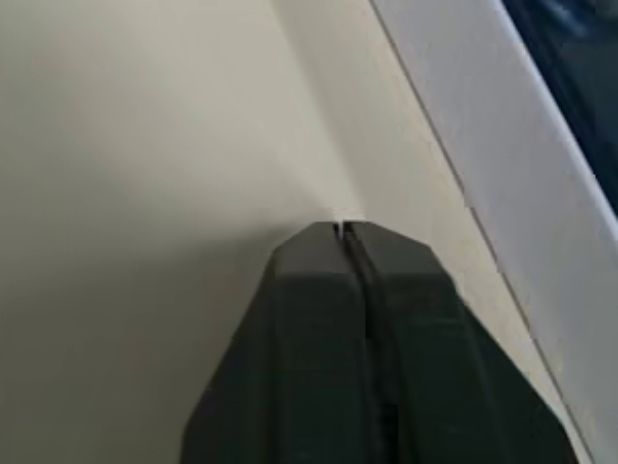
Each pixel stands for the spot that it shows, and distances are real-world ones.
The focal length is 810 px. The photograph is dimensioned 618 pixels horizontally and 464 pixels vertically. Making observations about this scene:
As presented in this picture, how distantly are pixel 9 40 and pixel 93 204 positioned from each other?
23 millimetres

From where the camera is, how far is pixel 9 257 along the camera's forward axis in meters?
0.084

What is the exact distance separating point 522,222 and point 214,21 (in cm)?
5.3

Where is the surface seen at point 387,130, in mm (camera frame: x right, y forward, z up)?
(12, 124, 16)

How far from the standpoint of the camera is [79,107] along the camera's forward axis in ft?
0.310

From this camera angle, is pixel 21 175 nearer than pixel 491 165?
Yes

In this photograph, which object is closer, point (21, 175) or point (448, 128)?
point (21, 175)

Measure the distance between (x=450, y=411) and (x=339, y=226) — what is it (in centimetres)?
3.1

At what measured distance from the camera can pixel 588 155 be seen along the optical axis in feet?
0.375

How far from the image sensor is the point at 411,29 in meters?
0.127

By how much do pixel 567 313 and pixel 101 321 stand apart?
65mm

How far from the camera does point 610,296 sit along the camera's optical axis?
110 mm

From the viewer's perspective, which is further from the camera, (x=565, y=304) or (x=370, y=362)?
(x=565, y=304)

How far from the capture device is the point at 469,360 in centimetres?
6.8

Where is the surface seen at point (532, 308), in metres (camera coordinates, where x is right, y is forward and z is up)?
(0.032, 0.120, -0.011)

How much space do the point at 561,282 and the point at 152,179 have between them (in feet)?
0.192

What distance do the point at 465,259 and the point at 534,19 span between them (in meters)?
0.038

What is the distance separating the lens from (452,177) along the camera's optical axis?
0.127 m

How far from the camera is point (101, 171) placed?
93 millimetres

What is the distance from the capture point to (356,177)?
0.117m

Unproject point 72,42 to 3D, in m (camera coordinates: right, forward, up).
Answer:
(-0.029, 0.098, 0.024)
